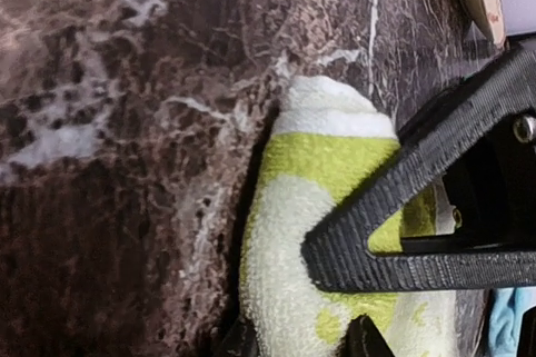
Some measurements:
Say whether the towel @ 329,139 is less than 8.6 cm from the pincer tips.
Yes
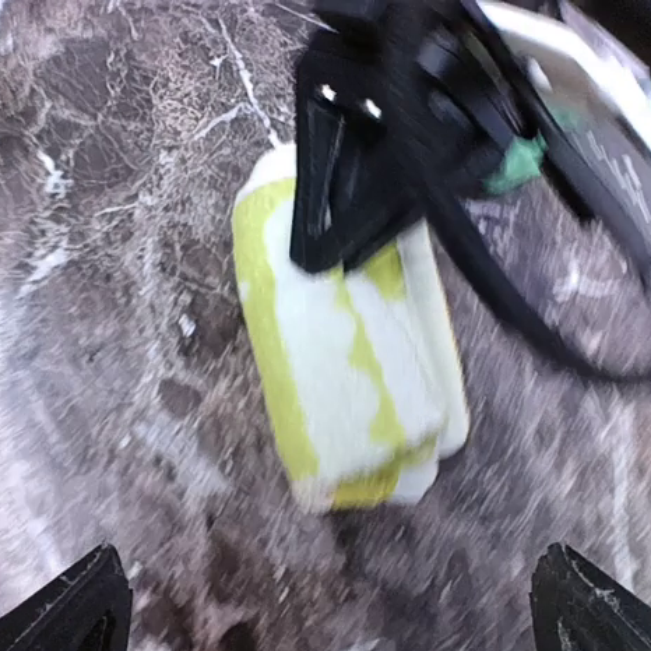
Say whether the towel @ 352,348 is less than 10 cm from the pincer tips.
Yes
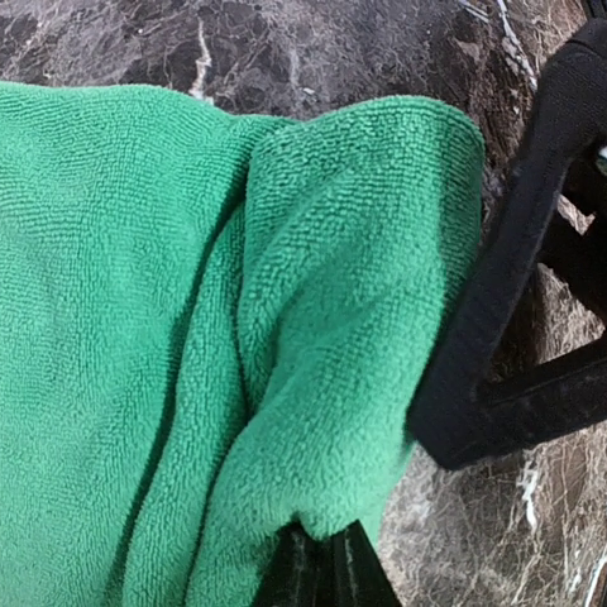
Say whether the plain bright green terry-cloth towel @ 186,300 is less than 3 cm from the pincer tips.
No
